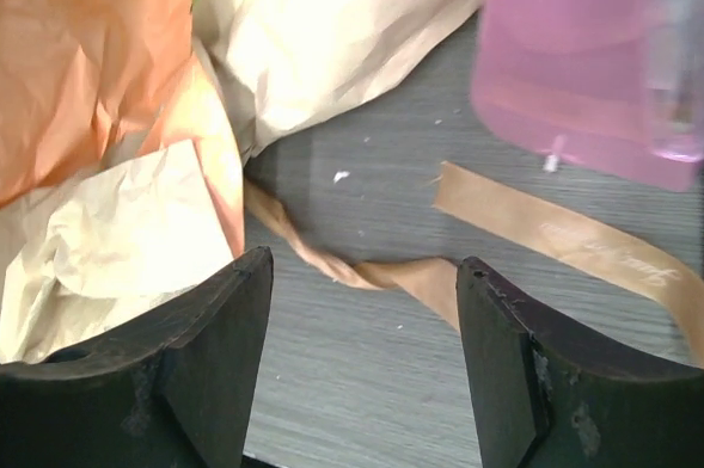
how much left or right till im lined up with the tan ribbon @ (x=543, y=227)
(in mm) 91 millimeters right
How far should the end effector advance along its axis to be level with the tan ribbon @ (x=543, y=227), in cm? 8.0 centimeters
